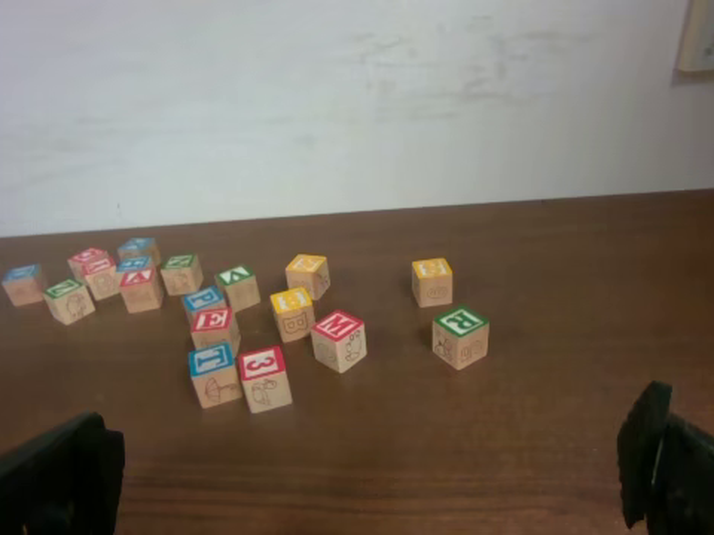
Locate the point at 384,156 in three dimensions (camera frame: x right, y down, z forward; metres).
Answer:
(0.033, -0.136, 0.592)

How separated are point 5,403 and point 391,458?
0.988 ft

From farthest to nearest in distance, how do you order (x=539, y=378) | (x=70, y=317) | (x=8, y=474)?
(x=70, y=317) > (x=539, y=378) > (x=8, y=474)

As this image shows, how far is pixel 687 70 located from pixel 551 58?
0.486 feet

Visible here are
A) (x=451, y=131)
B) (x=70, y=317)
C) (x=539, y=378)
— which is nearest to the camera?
(x=539, y=378)

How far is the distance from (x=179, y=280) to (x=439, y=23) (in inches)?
15.10

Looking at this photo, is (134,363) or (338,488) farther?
(134,363)

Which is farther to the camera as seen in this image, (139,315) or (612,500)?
(139,315)

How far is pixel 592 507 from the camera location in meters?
0.256

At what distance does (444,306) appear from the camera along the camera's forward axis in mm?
428

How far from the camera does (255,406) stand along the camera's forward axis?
333mm

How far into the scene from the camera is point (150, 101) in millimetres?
567

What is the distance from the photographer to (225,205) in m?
0.632

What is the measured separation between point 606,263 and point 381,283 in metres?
0.217

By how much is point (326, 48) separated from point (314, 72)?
0.029 m

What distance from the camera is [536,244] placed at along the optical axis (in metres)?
0.513

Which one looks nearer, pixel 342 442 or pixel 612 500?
pixel 612 500

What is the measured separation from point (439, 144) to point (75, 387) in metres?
0.454

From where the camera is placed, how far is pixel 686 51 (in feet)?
1.692

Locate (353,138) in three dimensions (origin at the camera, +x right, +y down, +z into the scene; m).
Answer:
(-0.005, -0.155, 0.582)

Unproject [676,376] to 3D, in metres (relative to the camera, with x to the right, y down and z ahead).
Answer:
(0.219, 0.075, 0.333)

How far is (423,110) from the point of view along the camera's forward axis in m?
0.562

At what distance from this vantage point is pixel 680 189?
60.6 centimetres
